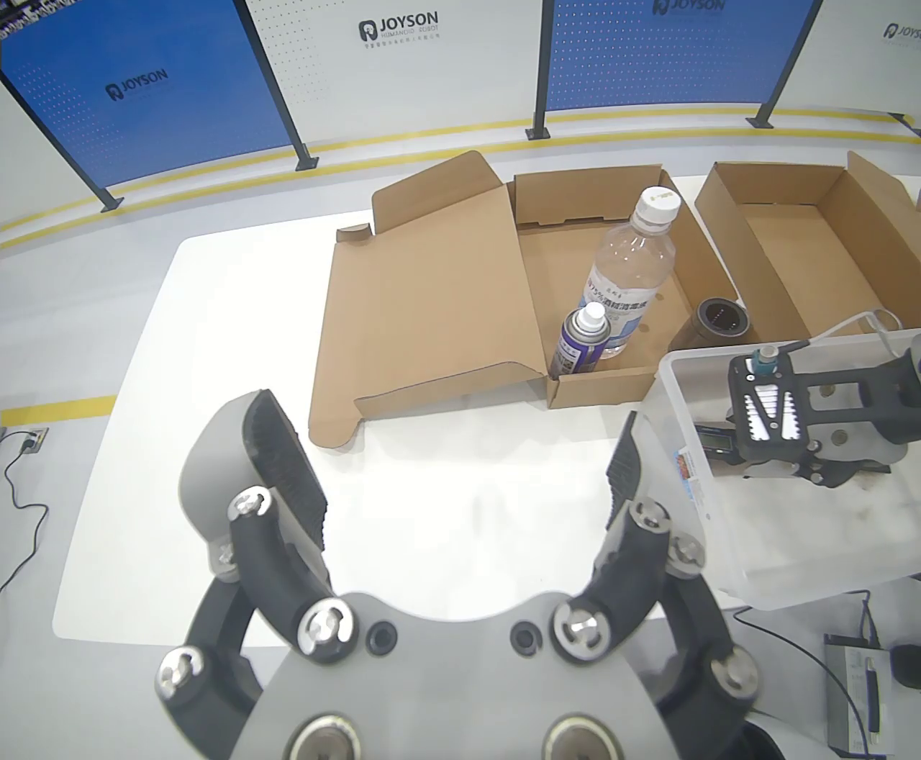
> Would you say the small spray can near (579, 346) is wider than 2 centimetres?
Yes
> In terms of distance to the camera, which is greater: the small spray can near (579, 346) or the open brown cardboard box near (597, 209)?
The open brown cardboard box
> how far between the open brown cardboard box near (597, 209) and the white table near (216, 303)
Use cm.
58.1 centimetres
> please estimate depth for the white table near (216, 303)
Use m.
0.506 metres
